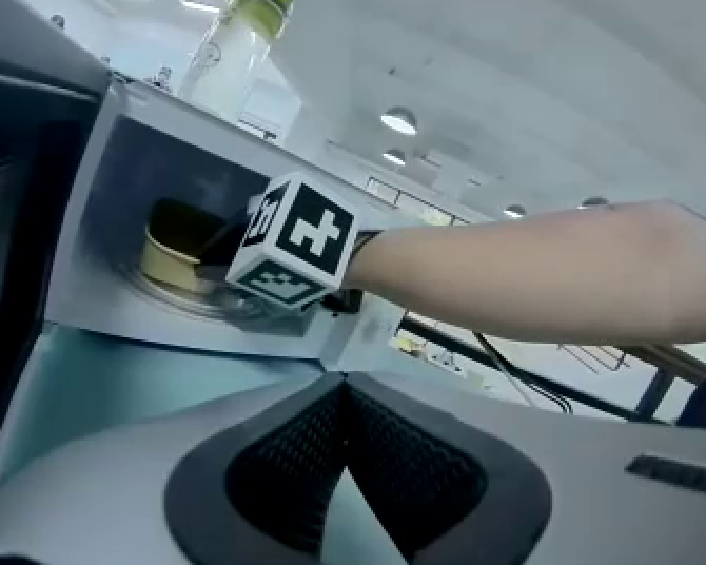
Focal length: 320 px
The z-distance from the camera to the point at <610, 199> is 4.7 m.
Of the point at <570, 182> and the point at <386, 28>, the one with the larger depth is the point at <570, 182>.
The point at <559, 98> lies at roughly 3.2 m from the camera.
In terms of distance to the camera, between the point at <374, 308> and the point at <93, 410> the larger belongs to the point at <374, 308>.
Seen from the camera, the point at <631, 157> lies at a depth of 3.5 m.
